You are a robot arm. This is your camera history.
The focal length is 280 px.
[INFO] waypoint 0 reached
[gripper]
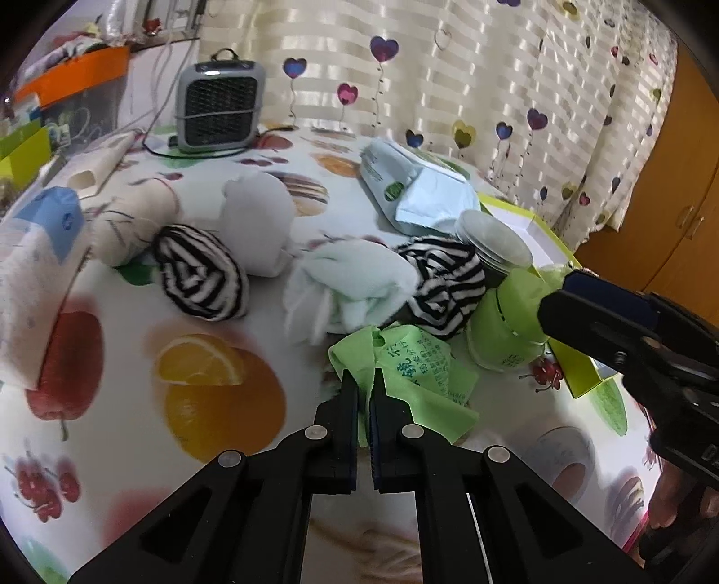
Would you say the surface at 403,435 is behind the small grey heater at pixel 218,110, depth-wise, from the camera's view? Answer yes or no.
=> No
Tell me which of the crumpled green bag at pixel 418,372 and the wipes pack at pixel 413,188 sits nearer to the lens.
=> The crumpled green bag
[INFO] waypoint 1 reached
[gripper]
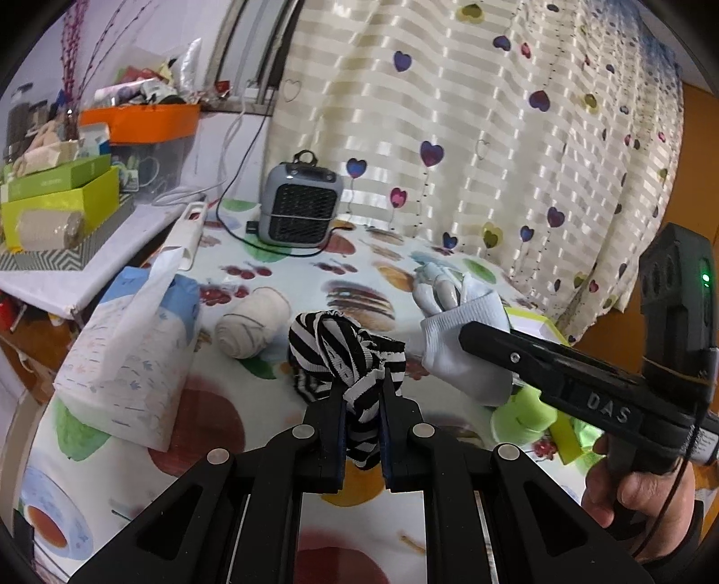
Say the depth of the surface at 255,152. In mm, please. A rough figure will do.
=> 542mm
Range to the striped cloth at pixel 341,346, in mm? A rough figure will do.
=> 118mm
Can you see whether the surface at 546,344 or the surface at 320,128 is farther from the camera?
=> The surface at 320,128
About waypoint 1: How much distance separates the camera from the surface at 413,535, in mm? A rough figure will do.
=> 152mm
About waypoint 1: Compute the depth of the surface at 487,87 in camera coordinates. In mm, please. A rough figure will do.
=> 438mm
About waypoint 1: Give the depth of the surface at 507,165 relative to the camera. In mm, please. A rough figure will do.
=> 576mm
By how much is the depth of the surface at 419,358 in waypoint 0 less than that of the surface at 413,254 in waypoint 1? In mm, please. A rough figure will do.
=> 430mm
